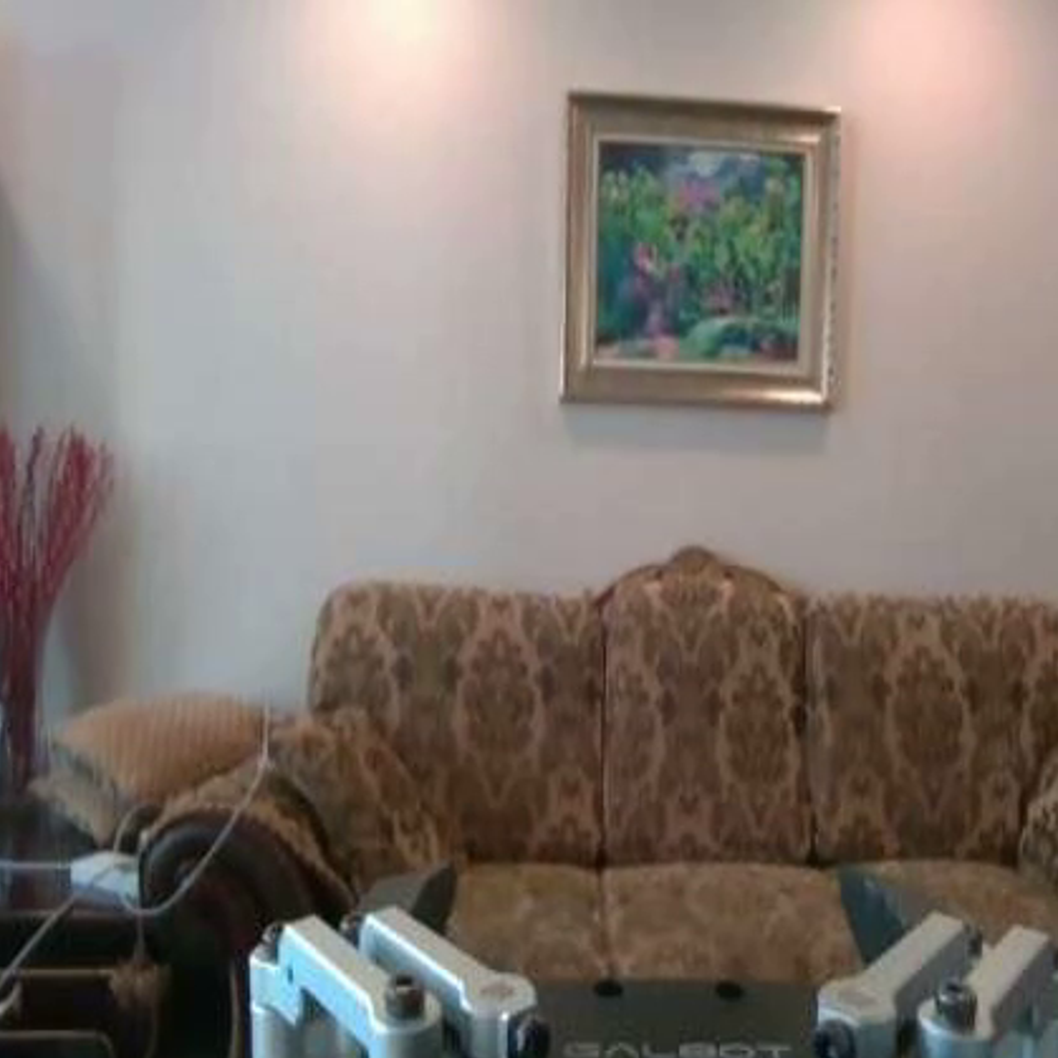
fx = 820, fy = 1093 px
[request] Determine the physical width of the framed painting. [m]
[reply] 0.77
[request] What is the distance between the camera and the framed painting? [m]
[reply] 2.35
